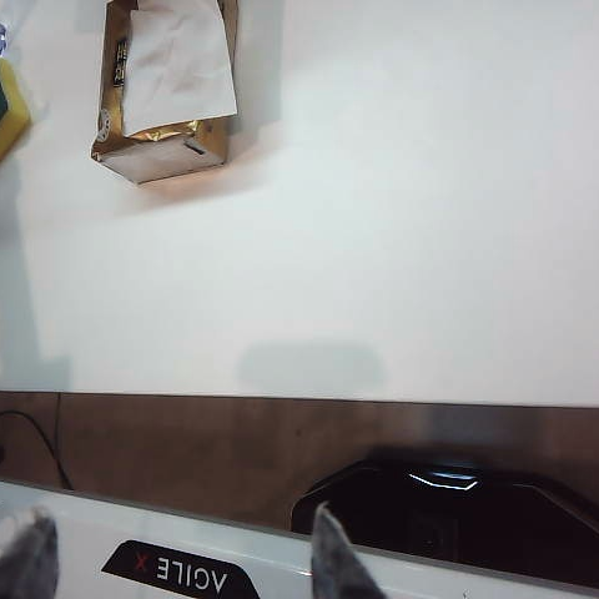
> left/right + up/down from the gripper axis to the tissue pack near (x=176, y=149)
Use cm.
4.6 cm to the left; 4.4 cm down
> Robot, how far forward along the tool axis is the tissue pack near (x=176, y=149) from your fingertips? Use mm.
352 mm
